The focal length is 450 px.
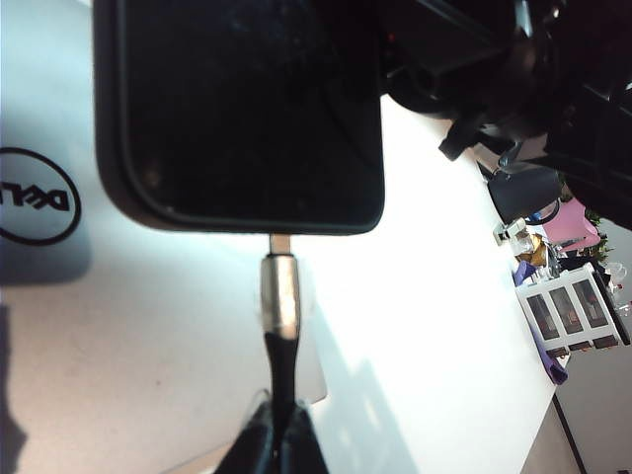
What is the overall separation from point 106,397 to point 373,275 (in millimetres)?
314

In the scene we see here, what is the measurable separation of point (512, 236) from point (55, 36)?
3.985 feet

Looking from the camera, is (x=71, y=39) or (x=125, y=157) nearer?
(x=125, y=157)

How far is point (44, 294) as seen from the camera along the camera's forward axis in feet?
0.54

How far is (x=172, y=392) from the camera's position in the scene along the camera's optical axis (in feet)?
0.63

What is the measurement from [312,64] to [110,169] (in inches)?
2.27

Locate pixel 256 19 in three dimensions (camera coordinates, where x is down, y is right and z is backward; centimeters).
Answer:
(-4.9, -1.5, -10.1)

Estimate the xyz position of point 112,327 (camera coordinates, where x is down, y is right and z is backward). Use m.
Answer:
(0.036, -0.085, -0.181)

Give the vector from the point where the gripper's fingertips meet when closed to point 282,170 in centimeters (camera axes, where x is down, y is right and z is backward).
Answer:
(-5.3, 0.0, -0.7)

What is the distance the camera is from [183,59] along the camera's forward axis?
3.37 inches

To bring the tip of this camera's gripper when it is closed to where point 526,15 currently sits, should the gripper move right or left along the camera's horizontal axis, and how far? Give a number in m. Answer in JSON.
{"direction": "right", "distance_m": 0.071}

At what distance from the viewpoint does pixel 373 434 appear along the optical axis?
34.3 cm

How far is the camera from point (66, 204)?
184 millimetres

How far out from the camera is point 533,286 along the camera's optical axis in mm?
1034

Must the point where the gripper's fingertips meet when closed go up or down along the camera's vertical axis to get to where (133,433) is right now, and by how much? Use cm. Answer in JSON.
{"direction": "down", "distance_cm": 3.7}

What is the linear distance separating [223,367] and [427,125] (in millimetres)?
816

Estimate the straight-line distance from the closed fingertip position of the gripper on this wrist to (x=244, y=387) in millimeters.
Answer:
141

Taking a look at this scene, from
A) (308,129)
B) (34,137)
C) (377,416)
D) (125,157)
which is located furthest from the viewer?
(377,416)

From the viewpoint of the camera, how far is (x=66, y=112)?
0.656ft

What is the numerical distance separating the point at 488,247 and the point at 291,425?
38.53 inches

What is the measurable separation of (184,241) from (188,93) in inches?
6.05

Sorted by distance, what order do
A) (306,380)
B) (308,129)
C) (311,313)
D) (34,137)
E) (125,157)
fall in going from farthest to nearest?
(311,313) → (306,380) → (34,137) → (308,129) → (125,157)

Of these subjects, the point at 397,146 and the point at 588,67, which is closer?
the point at 588,67

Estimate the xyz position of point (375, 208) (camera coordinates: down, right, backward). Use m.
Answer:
(-0.008, 0.014, -0.125)

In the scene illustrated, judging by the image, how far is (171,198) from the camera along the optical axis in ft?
0.27

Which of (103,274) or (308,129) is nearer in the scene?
(308,129)

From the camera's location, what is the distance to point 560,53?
0.667ft
